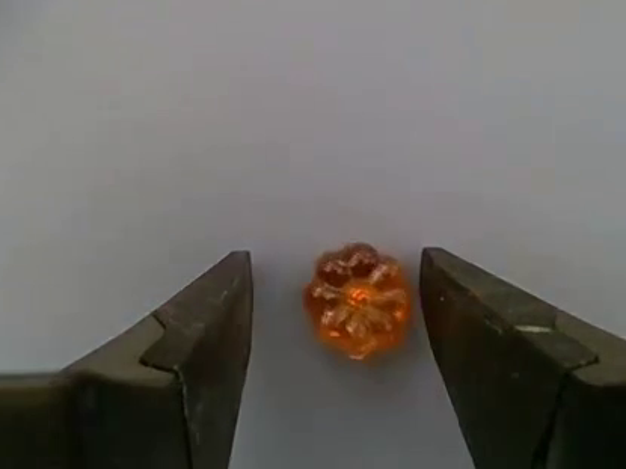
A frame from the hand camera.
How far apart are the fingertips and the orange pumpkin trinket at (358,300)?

0.8 centimetres

